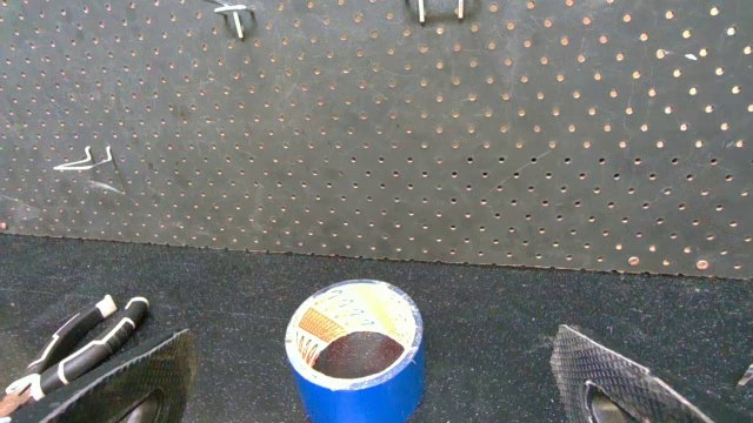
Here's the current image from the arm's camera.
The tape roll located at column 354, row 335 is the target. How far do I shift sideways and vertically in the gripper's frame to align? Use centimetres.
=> left 1.9, then down 15.7
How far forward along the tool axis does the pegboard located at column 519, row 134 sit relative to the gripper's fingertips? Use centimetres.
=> 23.7
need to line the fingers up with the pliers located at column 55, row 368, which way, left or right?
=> left
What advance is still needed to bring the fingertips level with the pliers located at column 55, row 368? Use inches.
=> 5.0
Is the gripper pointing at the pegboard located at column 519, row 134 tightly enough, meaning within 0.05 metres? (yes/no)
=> No.
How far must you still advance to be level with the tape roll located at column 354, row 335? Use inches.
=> 6.0
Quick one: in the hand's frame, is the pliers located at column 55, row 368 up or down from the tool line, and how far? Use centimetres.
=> down 17.1
